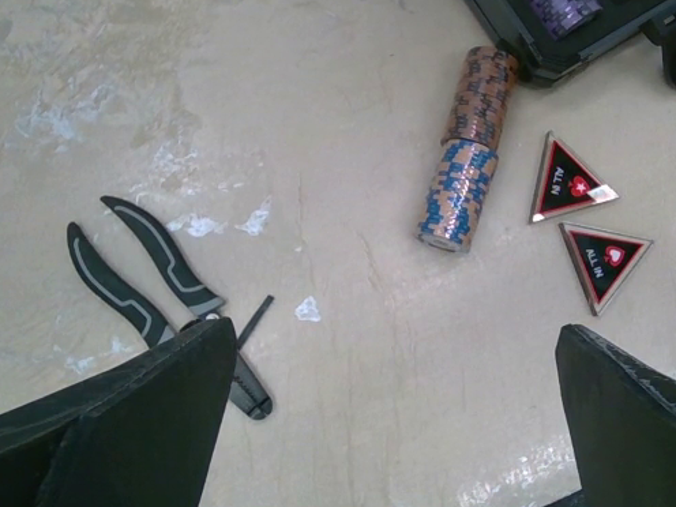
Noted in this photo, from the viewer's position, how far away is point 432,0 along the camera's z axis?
42.8 centimetres

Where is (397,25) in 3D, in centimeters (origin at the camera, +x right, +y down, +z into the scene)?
(4.4, -16.9, 42.7)

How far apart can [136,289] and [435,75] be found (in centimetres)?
25.3

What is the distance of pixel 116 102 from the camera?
0.424 meters

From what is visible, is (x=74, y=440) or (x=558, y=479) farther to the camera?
(x=558, y=479)

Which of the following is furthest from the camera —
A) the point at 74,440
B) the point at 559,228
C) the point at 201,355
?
the point at 559,228

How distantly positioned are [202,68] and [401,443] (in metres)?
0.292

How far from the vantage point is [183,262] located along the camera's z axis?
404 mm

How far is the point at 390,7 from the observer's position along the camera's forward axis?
16.86 inches

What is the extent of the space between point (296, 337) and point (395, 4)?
9.89 inches

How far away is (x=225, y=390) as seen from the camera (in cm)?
14.8

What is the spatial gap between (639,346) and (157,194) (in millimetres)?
352

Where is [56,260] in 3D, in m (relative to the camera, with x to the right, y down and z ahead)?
(-0.181, 0.004, 0.412)

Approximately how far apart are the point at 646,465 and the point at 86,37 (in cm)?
44.8

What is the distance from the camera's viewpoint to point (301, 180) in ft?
1.361

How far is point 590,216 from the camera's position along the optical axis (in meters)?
0.406

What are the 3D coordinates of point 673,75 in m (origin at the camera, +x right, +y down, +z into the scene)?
(0.247, -0.131, 0.397)

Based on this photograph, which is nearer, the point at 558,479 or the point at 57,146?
the point at 558,479

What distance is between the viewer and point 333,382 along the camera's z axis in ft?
1.308

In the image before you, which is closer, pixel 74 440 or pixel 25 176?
pixel 74 440

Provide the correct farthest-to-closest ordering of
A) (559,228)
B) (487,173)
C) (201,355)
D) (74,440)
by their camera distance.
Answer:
(559,228) → (487,173) → (201,355) → (74,440)

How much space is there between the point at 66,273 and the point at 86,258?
0.020 metres

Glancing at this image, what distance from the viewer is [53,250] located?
0.413 metres
